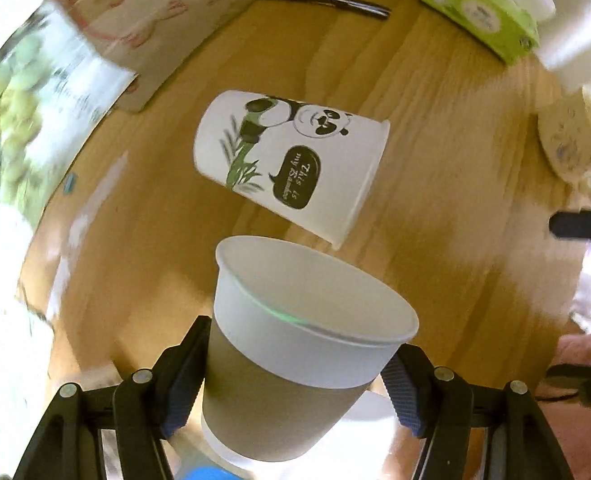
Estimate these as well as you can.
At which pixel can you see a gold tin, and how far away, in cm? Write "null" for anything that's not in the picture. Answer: null
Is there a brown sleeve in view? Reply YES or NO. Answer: YES
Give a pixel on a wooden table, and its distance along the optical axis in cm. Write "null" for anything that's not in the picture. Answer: (x=447, y=227), 17 cm
